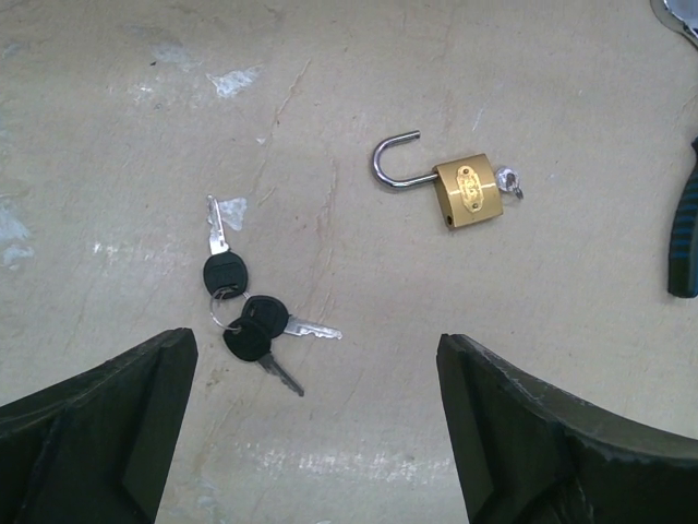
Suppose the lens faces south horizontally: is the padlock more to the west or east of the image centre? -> West
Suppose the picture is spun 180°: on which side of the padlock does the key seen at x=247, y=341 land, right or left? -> Right
